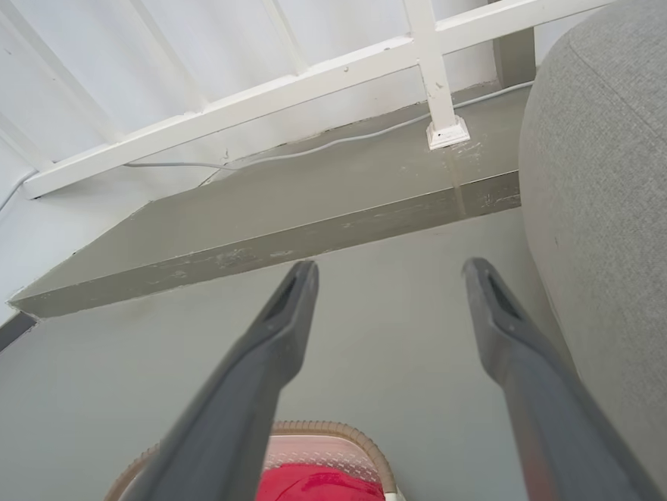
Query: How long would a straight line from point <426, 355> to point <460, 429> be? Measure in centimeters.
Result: 9.8 cm
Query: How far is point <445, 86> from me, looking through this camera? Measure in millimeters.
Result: 582 mm
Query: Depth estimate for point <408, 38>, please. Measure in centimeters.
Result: 54.9 cm
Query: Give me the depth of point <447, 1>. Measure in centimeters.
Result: 71.2 cm
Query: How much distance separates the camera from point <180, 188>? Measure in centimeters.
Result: 98.5 cm
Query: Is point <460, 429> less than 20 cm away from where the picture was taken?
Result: no
